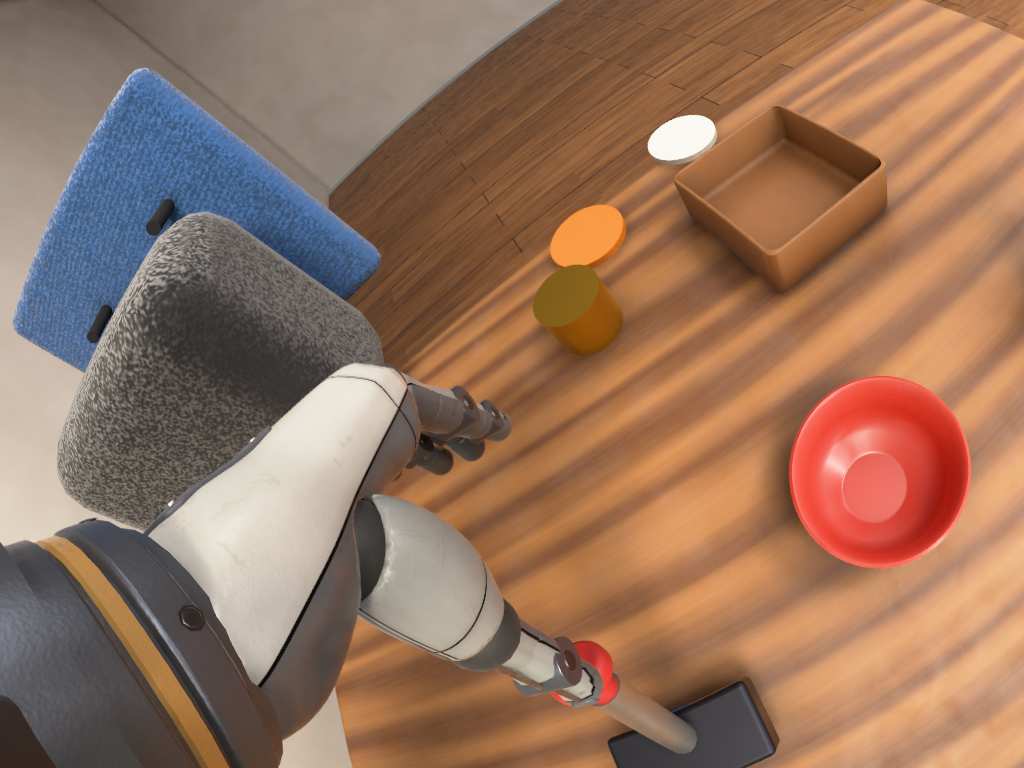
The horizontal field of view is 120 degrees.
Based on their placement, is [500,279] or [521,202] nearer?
[500,279]

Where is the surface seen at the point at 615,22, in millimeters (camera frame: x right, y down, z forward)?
(643, -2247, 2420)

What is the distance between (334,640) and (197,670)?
1.14 inches

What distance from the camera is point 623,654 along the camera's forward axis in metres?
0.294

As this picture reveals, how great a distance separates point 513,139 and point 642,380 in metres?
2.323

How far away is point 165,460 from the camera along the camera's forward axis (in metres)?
0.402

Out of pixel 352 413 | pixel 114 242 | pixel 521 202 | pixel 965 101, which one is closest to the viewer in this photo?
pixel 352 413

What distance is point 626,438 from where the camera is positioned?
371 millimetres

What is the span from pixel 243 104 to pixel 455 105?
1773 millimetres

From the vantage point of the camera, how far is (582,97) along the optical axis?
7.078 ft

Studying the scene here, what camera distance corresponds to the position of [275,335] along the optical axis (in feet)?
1.319

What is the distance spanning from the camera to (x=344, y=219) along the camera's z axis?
3237 mm

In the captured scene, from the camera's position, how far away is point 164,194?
0.470 m

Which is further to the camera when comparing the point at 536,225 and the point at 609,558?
the point at 536,225

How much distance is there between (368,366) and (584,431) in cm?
28.3

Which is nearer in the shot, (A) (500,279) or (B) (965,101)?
(B) (965,101)

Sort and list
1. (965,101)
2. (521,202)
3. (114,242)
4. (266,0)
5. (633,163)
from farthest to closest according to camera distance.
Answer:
(266,0) → (521,202) → (633,163) → (114,242) → (965,101)

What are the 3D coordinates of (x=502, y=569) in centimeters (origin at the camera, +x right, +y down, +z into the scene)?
(-0.8, 15.2, 38.1)

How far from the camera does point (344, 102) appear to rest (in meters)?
3.383

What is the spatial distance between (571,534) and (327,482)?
30.0 cm

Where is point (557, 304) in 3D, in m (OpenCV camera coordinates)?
(0.038, -0.067, 0.407)

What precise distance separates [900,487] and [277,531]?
32.1 centimetres

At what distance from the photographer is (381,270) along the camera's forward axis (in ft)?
8.113
